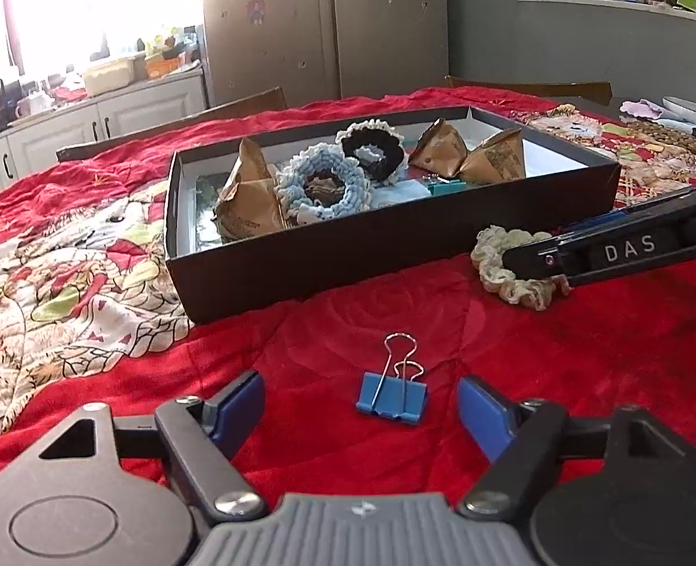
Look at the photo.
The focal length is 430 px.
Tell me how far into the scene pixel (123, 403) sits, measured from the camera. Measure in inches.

Somewhere near 6.7in.

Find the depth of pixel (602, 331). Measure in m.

The depth is 0.185m.

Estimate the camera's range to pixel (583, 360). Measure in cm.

Looks like 17.2cm.

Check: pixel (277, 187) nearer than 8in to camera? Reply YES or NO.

NO

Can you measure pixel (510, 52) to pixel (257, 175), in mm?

Just about 1360mm.

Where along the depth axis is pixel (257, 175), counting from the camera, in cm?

About 29.3cm.

